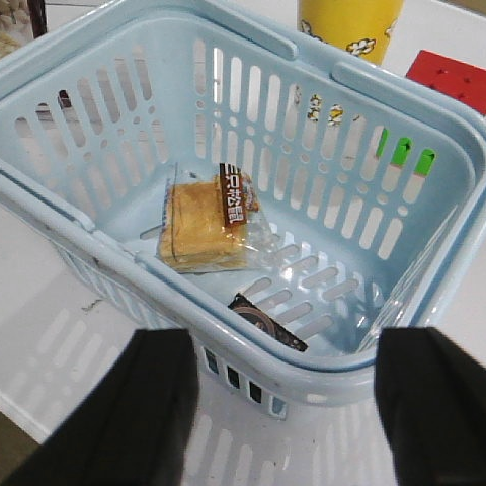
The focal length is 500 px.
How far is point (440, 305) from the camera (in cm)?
24.6
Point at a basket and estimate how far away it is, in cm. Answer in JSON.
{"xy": [380, 176], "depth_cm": 39.1}
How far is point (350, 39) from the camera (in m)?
0.491
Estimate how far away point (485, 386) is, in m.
0.085
